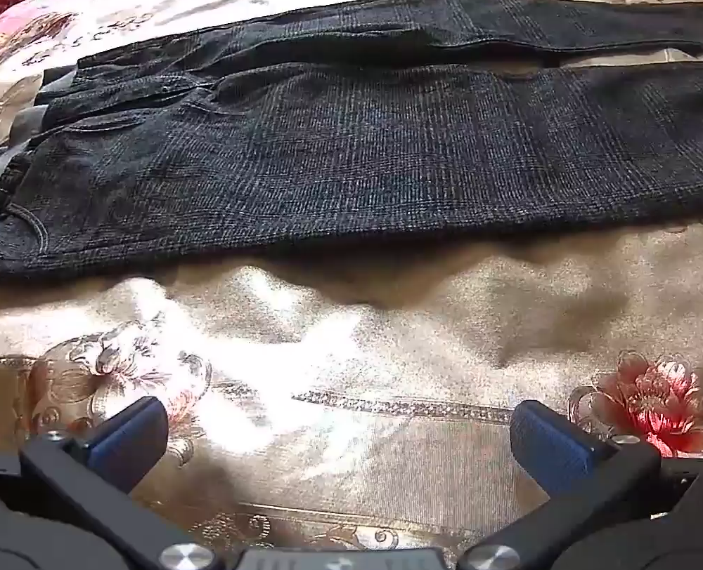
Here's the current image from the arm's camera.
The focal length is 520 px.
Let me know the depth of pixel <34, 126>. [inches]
14.7 inches

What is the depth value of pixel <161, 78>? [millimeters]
391 millimeters

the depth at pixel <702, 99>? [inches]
11.4 inches

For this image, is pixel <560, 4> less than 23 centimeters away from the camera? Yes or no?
no

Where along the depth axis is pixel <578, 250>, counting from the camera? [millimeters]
224 millimeters

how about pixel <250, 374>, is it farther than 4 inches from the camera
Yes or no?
yes

